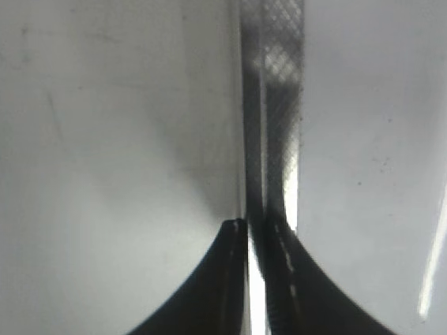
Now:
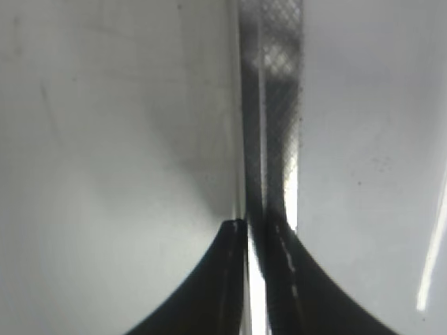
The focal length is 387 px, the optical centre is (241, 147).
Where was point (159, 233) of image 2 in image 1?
[161, 236]
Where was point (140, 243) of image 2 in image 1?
[141, 246]
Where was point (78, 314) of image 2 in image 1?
[80, 315]
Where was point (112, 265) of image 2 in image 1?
[114, 267]
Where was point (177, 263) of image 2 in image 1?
[178, 265]
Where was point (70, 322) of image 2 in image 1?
[73, 323]
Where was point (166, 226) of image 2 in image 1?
[167, 229]
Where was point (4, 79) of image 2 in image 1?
[11, 85]
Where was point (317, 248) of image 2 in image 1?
[315, 251]
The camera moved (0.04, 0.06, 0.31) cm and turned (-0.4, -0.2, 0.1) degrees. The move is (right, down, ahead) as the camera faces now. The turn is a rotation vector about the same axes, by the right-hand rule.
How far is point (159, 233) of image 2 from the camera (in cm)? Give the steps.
Same point in image 1: (161, 236)
Lens distortion: small
Without the rotation = (161, 236) rotated by (0.4, 0.2, -0.1) degrees = (163, 233)
Shift in x = 163 − 159 = 4 px, too small to triangulate
Depth by eye ≈ 12.5 cm
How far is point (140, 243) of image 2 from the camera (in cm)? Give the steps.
Same point in image 1: (141, 246)
Lens distortion: small
Without the rotation = (141, 246) rotated by (0.4, 0.2, -0.1) degrees = (143, 243)
Shift in x = 143 − 140 = 3 px, too small to triangulate
Depth by eye ≈ 12.6 cm
